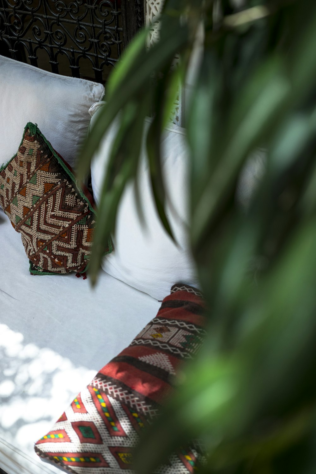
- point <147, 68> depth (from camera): 89.6 cm.
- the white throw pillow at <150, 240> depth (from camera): 183.6 cm.
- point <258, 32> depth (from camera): 99.9 cm.
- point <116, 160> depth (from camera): 95.4 cm.
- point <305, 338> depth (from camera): 75.4 cm.
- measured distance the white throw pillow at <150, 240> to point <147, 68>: 97.2 cm.
